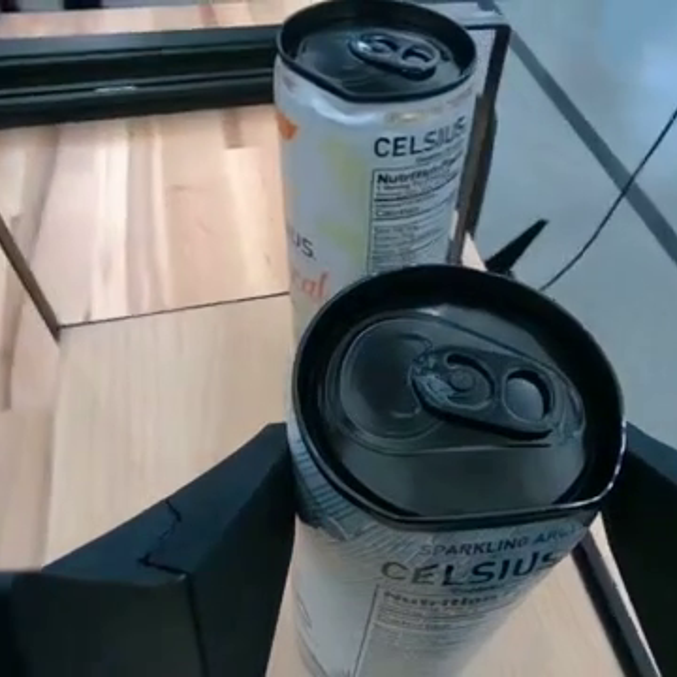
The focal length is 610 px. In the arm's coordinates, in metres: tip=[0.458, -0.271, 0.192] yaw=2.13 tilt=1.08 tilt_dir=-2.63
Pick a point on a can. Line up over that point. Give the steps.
Can: at (375, 64)
Spot straight below the gripper: (457, 446)
Gap right in the image ~ -0.019 m
Gap up in the image ~ 0.106 m
Image right, in the arm's axes = (cos(yaw), sin(yaw)) = (cos(2.13), sin(2.13)) = (-0.531, 0.848)
Image up, in the arm's axes = (-sin(yaw), cos(yaw)) = (-0.848, -0.531)
Move = gap right * image right + gap up * image up = -0.019 * (-0.531, 0.848) + 0.106 * (-0.848, -0.531) = (-0.080, -0.072) m
Target = tip + move = (0.458, -0.271) + (-0.080, -0.072) = (0.378, -0.343) m
Length of the move = sqrt((-0.080)**2 + (-0.072)**2) = 0.108 m
Already lined up (within 0.02 m)? 0.108 >= 0.02, so no
